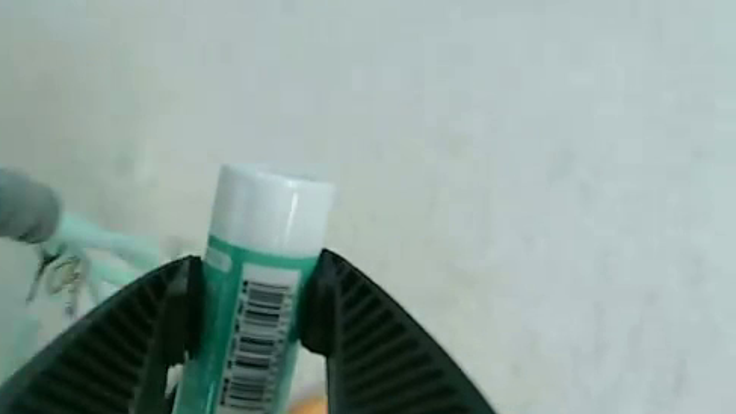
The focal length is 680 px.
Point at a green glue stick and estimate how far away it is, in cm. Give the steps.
Position in the image: (253, 360)
Endpoints: (199, 343), (296, 363)
Apparent size = sqrt((296 - 199)**2 + (363 - 343)**2) = 99 px
Real size ~ 1.9 cm
Distance from the camera = focal length * real size / apparent size = 680 * 1.9 / 99 = 13.1 cm
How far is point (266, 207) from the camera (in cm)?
12.8
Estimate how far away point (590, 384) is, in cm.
29.8
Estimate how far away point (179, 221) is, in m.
0.33
